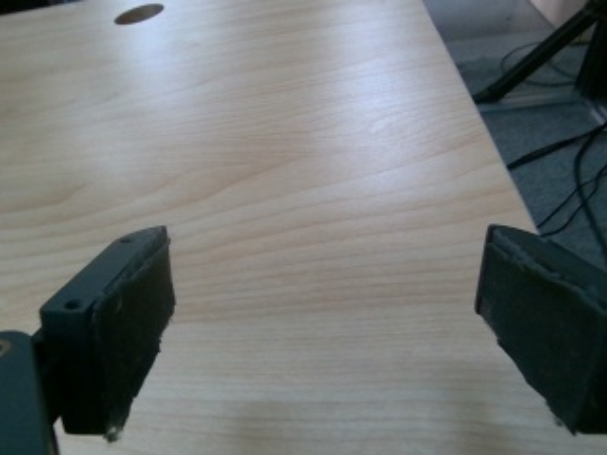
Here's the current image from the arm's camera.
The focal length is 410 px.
The distance from the camera to the surface at (279, 201) comes out to 177 millimetres.
The distance from the camera to the surface at (494, 71) comes out to 1372 millimetres.
The distance from the camera to the surface at (293, 192) comes out to 179 millimetres.
The distance from the camera to the surface at (312, 228) comes out to 163 millimetres.
The distance from the camera to the surface at (50, 213) comes out to 196 millimetres.
